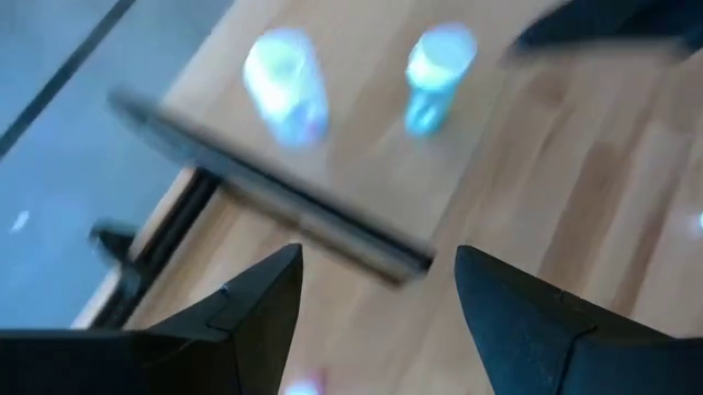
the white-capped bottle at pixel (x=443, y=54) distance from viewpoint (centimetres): 16.3
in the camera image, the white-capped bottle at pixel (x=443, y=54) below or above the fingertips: above
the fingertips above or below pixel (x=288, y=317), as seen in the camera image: above
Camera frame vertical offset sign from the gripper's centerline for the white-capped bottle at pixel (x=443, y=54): up
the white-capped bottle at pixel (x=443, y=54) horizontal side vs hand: right
